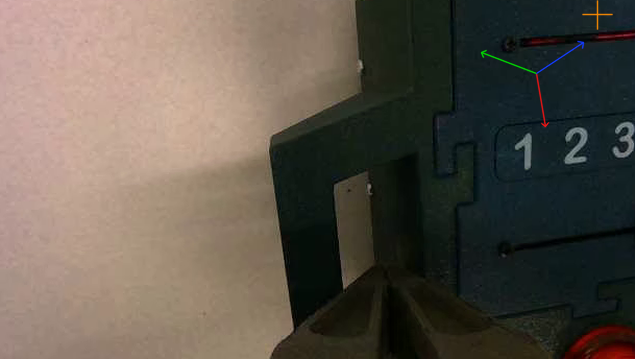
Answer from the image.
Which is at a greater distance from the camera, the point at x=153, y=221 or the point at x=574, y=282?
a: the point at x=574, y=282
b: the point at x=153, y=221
b

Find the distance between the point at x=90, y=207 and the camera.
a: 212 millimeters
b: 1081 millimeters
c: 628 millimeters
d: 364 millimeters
a

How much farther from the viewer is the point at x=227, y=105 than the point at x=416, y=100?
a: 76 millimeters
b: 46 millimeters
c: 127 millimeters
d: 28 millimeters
a

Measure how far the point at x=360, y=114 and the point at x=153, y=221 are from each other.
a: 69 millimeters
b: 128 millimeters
b

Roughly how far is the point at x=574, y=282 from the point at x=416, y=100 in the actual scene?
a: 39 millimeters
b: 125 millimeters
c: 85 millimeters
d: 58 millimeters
c

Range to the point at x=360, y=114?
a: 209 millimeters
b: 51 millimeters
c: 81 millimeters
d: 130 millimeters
d

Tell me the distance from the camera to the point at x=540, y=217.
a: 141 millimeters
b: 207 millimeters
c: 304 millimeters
a

